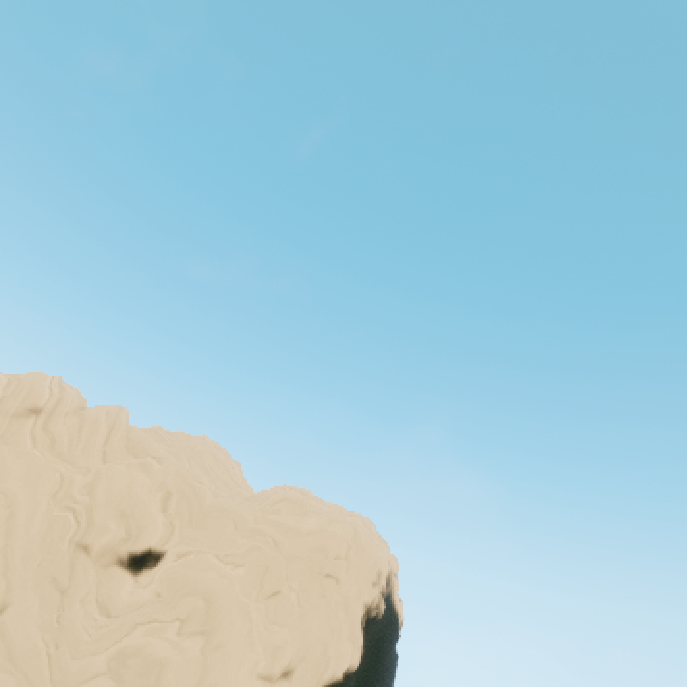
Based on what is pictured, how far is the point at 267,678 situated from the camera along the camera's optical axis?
3301 centimetres

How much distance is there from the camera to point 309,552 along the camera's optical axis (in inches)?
1529

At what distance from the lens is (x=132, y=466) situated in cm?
4117

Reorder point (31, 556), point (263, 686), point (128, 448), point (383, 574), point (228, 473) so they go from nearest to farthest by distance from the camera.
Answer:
point (263, 686)
point (31, 556)
point (383, 574)
point (128, 448)
point (228, 473)

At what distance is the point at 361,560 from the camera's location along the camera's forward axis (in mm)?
40275

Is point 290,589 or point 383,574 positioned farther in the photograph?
point 383,574

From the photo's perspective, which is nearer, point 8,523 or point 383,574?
point 8,523

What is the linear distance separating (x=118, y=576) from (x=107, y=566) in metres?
0.88

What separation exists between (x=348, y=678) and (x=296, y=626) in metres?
3.77

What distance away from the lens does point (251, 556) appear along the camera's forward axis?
3726 centimetres

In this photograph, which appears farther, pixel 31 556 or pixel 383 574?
pixel 383 574

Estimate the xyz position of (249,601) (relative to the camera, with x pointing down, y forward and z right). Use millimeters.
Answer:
(13170, 35019, -4916)

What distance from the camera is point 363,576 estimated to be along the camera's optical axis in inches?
1560

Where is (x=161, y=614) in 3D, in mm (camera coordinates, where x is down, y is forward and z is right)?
(13278, 33722, -9176)

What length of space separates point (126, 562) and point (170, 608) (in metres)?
5.02

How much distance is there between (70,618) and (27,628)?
2051mm

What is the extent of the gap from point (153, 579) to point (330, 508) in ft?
42.6

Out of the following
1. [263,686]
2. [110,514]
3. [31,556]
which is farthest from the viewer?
[110,514]

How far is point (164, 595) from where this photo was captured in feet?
116

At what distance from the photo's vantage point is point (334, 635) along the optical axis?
116 ft

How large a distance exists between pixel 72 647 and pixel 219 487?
47.3 ft

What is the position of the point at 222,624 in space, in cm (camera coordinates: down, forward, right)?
(1357, 3327, -598)

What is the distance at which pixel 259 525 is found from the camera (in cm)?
4056
